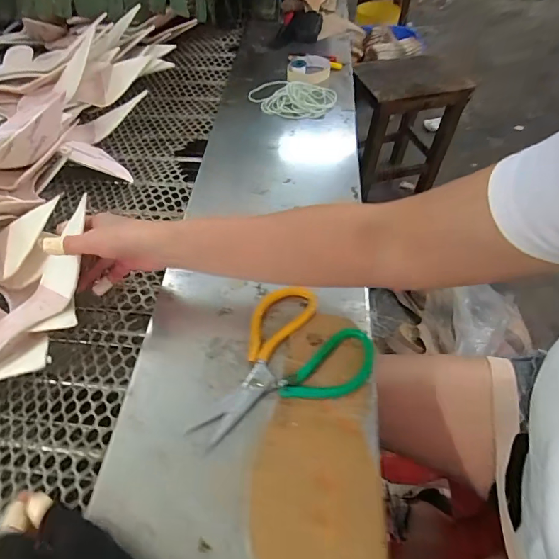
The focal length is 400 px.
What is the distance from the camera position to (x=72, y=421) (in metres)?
0.37

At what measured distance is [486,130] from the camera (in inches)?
76.19

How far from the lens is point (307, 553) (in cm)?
31.8

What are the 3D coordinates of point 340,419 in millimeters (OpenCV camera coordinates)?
(53, 126, 378)

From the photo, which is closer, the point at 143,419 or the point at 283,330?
the point at 143,419

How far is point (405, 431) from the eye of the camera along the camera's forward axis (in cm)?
57.0

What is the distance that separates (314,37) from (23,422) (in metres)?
0.87

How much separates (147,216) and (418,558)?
611mm

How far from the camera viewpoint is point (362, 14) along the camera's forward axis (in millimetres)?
2162

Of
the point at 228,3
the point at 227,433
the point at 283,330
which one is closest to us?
the point at 227,433

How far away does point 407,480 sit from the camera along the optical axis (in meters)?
0.78

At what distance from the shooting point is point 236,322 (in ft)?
1.42

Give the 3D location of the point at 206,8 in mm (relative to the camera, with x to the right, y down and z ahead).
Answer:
(-164, -604, 855)

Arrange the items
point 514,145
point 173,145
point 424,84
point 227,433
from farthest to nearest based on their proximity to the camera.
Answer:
point 514,145
point 424,84
point 173,145
point 227,433

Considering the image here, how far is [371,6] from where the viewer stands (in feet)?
7.45

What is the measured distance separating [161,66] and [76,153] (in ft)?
0.98

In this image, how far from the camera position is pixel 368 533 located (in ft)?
1.07

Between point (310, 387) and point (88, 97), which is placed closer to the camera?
point (310, 387)

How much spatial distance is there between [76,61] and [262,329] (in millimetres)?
607

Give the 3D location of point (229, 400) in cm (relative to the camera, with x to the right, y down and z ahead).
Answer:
(-4.8, 11.3, 37.7)

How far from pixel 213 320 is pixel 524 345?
104.0 centimetres

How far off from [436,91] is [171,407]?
127.5 centimetres

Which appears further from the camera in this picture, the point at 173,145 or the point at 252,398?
the point at 173,145
